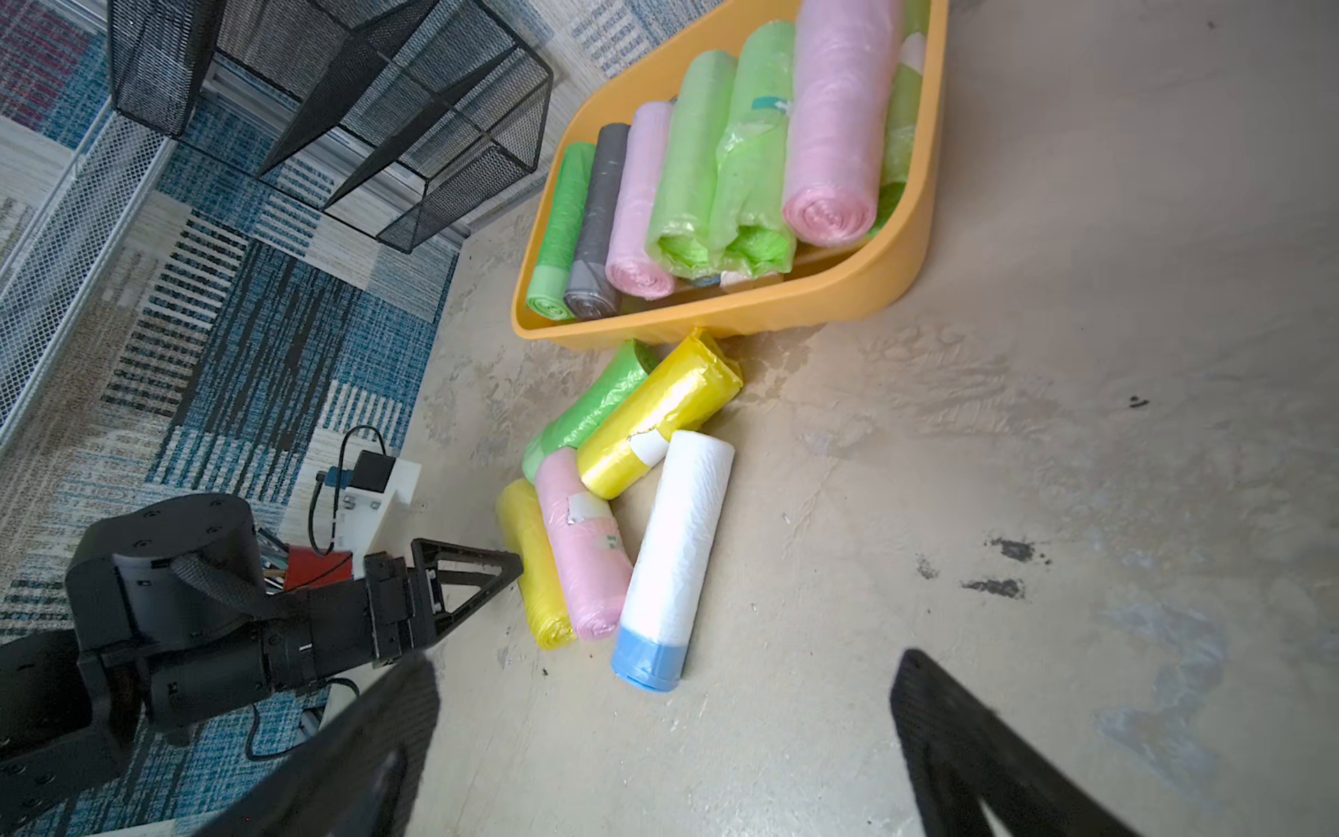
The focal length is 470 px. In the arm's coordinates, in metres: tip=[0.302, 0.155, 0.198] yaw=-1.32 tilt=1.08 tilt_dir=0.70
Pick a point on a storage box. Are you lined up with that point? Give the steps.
Storage box: pixel (833, 293)
Where the gripper would land if lowered straight down: (912, 674)
Offset right in the picture ≈ 0.015 m, after correcting for the viewing angle (in raw pixels, the point is left of the landing spot)
Offset up in the picture ≈ 0.162 m
Picture right, in the arm's axes = (cos(yaw), sin(yaw)) = (cos(-1.32), sin(-1.32)) = (0.248, -0.969)
Picture up, in the arm's axes = (-sin(yaw), cos(yaw)) = (0.969, 0.248)
Move = offset right × picture right + offset up × picture up = 0.015 × (0.248, -0.969) + 0.162 × (0.969, 0.248) = (0.161, 0.026) m
Goal = tip + move = (0.302, 0.155) + (0.161, 0.026) = (0.463, 0.181) m
Length of the move = √(0.161² + 0.026²) = 0.163 m
Lined up (within 0.02 m)? 0.163 ≥ 0.02, so no
